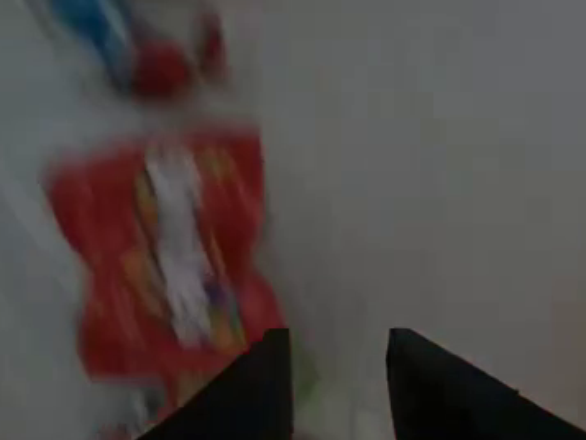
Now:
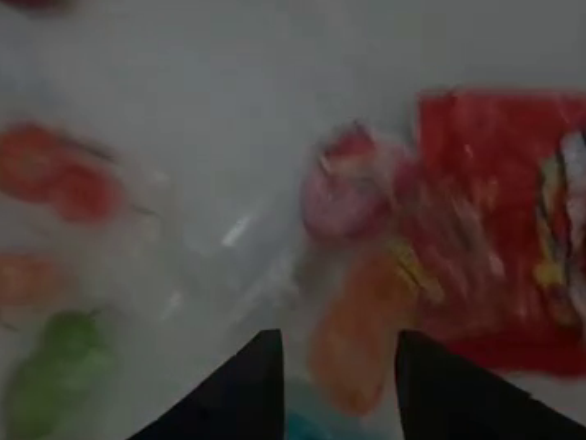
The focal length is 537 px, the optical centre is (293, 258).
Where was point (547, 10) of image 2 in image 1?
[311, 374]
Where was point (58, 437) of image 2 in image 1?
out of view
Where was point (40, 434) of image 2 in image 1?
out of view
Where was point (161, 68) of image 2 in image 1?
out of view
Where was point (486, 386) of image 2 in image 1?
on the gripper
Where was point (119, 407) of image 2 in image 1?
out of view
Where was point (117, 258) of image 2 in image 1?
out of view
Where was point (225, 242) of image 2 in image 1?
out of view
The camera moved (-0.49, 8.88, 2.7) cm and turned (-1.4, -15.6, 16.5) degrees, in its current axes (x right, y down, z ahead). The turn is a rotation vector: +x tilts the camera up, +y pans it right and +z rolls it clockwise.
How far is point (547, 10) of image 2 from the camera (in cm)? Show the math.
In image 1: (311, 374)
Lens distortion: small
Corrected for the turn = (311, 374) rotated by (1.4, 15.6, -16.5) degrees = (493, 334)
Shift in y = 334 - 10 = 324 px
Pixels from centre = 334 - 258 = 76 px
Depth = (focal length × move down - pixels from centre × move ahead) / shift = (537 × 8.88 - 76 × 2.7) / 324 = (4768.56 - 205.2) / 324 = 4563.36 / 324 = 14.1 cm
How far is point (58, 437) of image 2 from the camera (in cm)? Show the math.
In image 1: out of view, so can't triangulate
Depth by eye ≈ 17.3 cm
